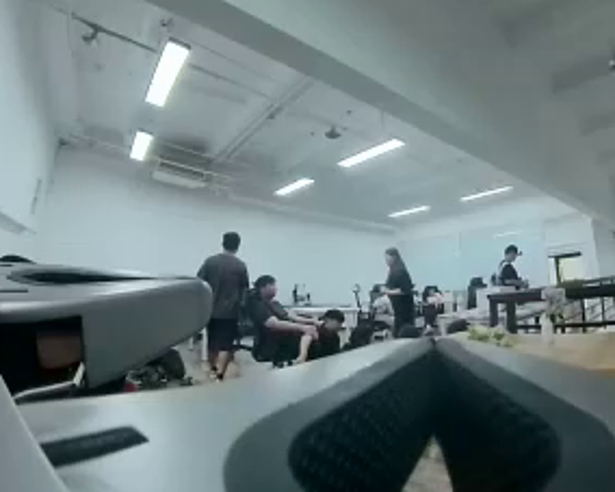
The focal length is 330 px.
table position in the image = 600,352
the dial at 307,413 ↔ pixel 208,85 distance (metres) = Not in the image
